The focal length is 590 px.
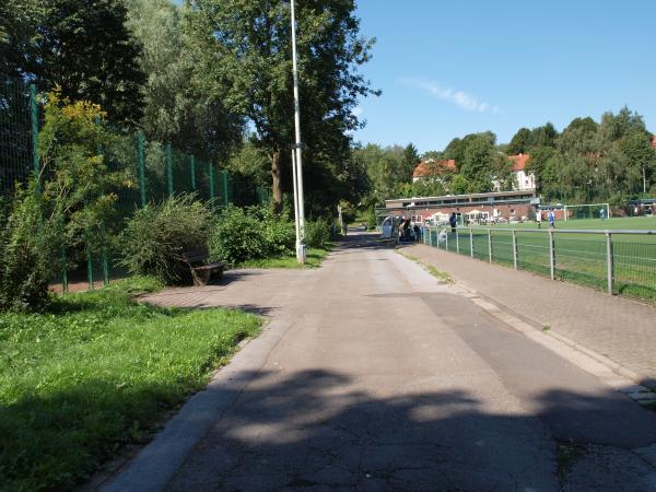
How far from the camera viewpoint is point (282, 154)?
32781 mm

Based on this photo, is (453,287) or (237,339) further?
(453,287)

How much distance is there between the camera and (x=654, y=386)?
207 inches

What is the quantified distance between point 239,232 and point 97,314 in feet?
39.2

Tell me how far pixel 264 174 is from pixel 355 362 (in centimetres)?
3660

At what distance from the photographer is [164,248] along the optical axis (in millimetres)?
13461

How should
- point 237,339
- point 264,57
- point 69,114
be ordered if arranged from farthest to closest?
point 264,57 → point 69,114 → point 237,339

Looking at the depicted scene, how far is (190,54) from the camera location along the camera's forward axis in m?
31.1

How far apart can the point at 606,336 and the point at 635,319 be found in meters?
1.17

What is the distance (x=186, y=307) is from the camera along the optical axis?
10.4 metres

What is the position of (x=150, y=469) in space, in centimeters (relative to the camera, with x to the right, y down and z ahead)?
(-115, 145, 380)

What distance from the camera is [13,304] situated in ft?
25.8

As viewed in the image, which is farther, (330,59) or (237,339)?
(330,59)

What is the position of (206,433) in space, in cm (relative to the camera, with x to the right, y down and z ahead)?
(-93, 142, 445)

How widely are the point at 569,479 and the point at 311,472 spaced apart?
157cm

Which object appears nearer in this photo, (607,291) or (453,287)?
(607,291)

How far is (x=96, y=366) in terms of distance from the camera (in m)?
5.62

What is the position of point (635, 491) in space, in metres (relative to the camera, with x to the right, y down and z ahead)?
(1.78, 1.42, 3.38)

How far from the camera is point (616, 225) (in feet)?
166

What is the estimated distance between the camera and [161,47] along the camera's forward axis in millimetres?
32062

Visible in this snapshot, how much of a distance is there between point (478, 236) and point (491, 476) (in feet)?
62.2

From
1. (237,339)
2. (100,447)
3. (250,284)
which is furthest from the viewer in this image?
(250,284)

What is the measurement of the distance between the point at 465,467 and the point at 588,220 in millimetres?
81669
